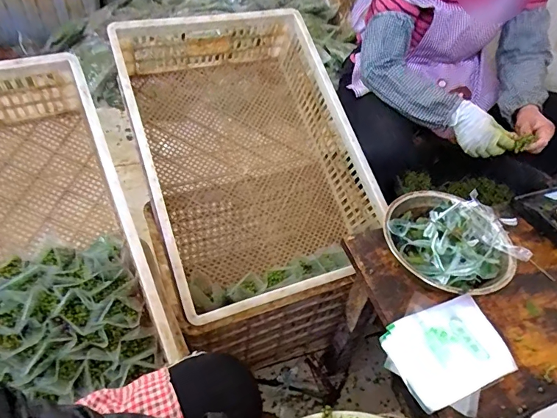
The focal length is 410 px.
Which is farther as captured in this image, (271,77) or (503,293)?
(271,77)

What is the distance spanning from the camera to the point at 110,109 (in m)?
1.613

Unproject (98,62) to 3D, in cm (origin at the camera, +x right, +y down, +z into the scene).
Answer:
(-74.6, -61.1, 168.1)

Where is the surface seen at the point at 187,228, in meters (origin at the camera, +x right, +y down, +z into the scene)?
(-0.204, 0.043, 0.919)

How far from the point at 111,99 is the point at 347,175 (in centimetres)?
111.4

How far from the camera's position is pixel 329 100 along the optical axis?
93.2 centimetres

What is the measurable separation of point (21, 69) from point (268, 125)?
561mm

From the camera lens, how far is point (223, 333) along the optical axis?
758 mm

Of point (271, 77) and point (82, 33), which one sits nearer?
point (271, 77)

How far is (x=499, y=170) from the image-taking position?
1119 mm

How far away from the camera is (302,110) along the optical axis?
1.057 m

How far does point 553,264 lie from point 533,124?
31.6cm

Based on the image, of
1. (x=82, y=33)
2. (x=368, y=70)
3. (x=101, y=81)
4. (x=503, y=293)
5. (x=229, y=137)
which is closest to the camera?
(x=503, y=293)

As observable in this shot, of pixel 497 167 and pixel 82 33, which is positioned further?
pixel 82 33

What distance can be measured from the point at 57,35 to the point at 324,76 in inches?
55.11

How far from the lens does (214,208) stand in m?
0.940

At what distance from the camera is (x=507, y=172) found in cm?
110.4

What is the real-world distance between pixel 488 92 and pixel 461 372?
811mm

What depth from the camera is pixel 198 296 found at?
76.6 cm

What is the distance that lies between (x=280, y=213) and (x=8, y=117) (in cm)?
59.5

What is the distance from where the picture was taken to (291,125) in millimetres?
1070

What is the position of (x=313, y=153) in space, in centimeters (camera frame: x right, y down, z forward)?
(8.8, -14.0, 102.5)

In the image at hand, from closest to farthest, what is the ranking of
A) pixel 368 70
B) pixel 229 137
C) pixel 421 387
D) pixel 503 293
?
1. pixel 421 387
2. pixel 503 293
3. pixel 368 70
4. pixel 229 137
